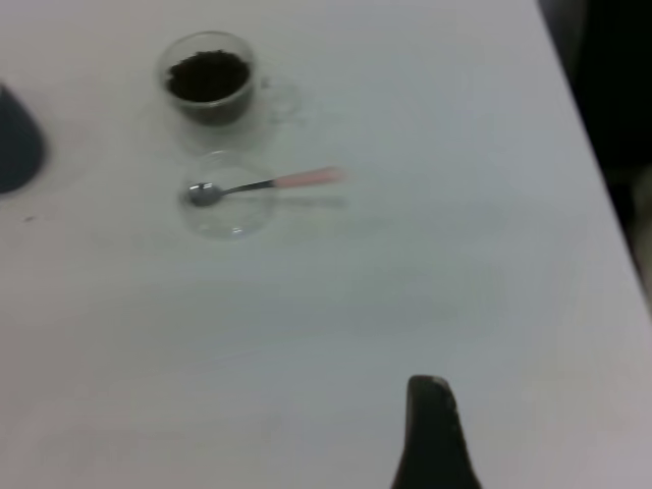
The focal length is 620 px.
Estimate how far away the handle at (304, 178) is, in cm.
57.5
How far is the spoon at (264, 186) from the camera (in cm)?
56.5
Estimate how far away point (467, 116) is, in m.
0.594
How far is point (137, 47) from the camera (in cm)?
65.5
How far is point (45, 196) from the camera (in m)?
0.569
